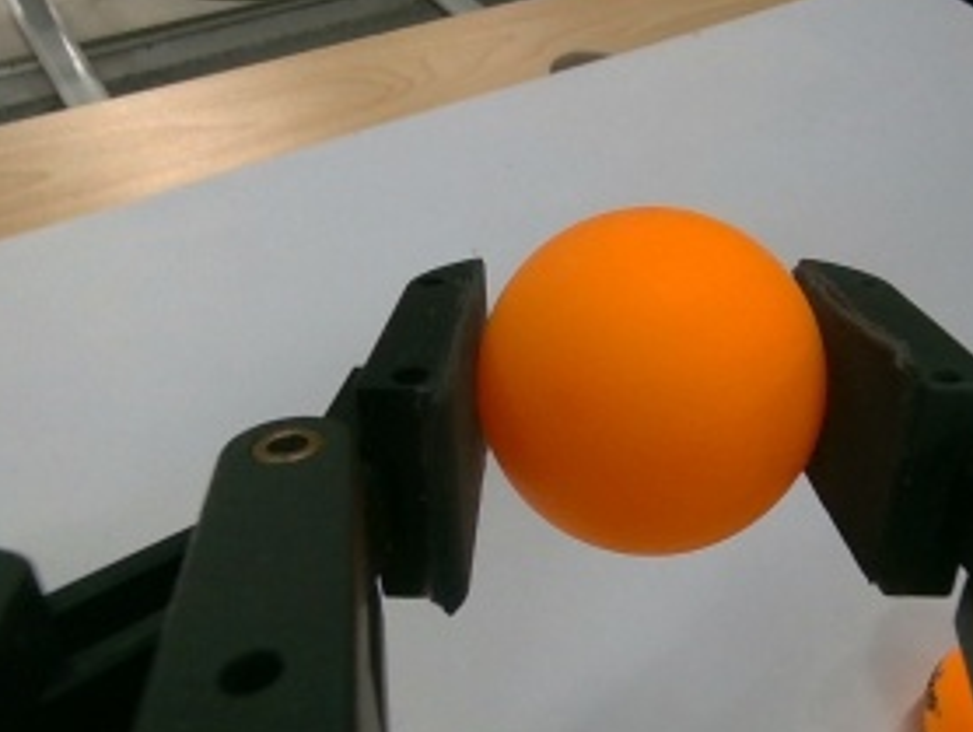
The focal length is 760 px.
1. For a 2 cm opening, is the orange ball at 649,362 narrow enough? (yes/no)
No
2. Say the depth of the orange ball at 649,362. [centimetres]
9.0
